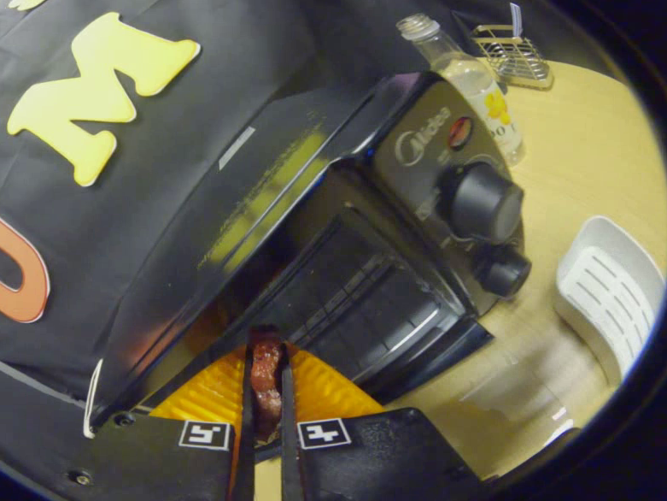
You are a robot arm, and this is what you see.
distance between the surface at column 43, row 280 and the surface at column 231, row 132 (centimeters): 53.5
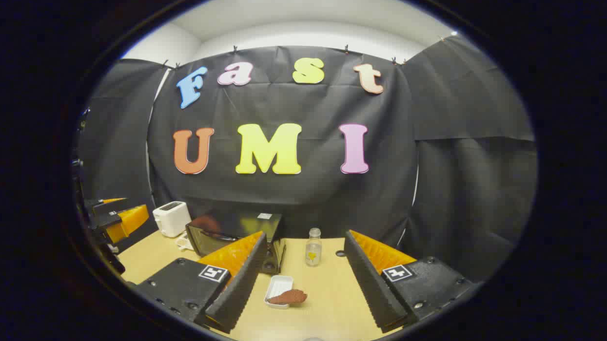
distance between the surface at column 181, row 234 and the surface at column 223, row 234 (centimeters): 47.9
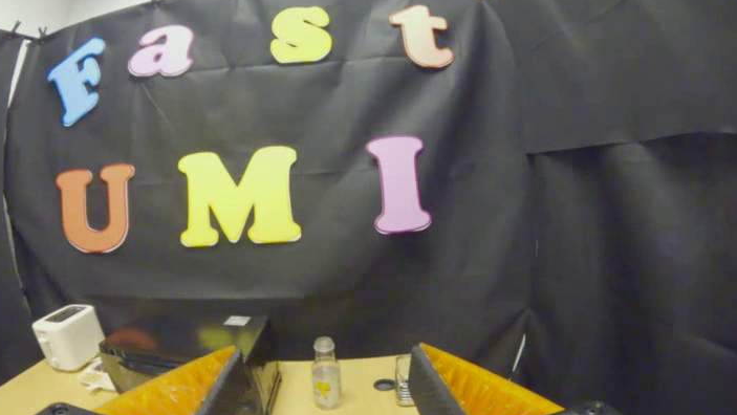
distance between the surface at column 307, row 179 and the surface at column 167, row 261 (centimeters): 50.7
